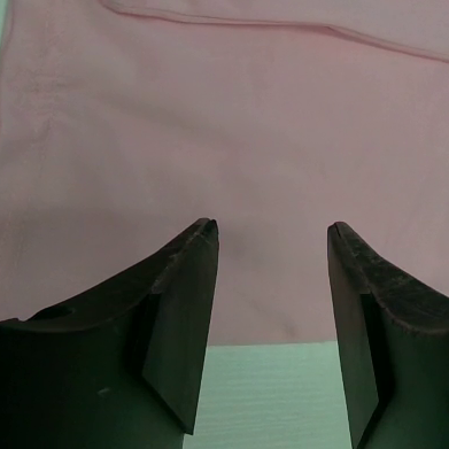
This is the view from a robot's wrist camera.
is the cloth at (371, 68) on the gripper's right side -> Yep.
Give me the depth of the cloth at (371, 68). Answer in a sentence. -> The estimated depth of the cloth at (371, 68) from the camera is 0.265 m.
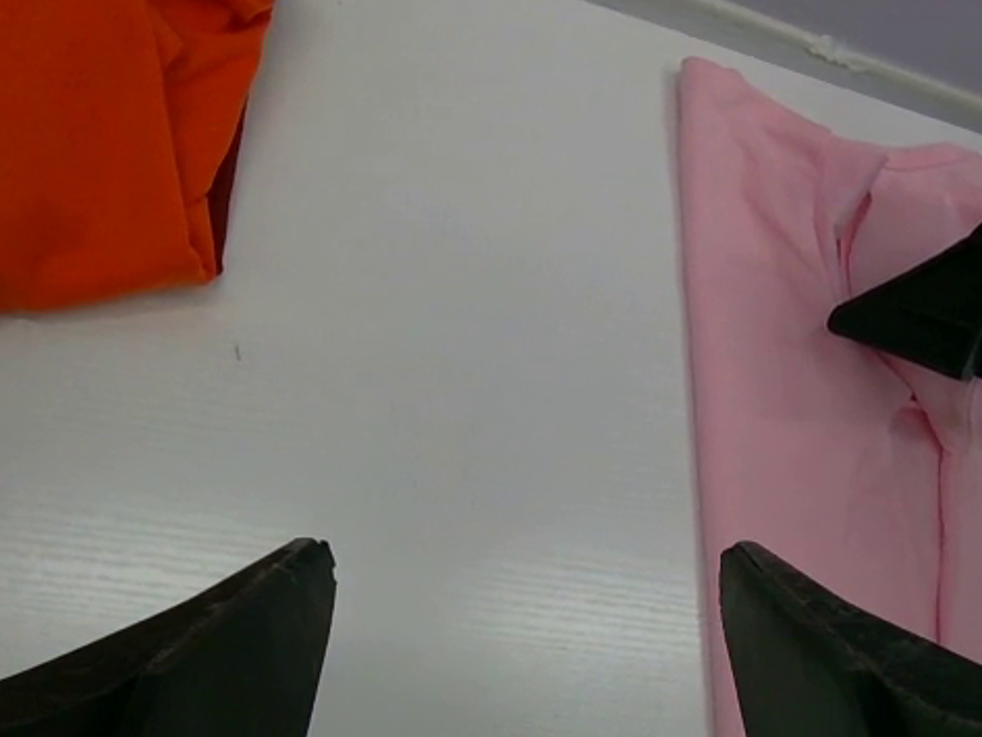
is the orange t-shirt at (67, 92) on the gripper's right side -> Nope.
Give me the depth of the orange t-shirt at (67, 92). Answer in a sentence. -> The estimated depth of the orange t-shirt at (67, 92) from the camera is 0.304 m.
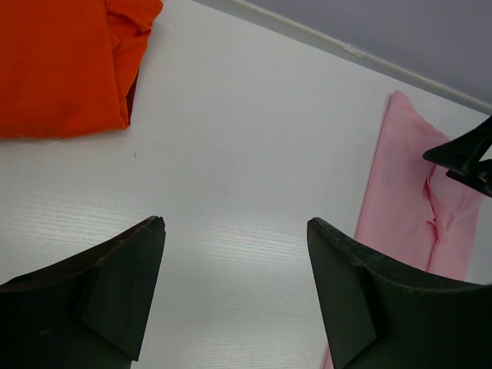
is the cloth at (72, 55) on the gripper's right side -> Nope.
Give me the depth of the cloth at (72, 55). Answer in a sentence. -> The estimated depth of the cloth at (72, 55) from the camera is 0.296 m.
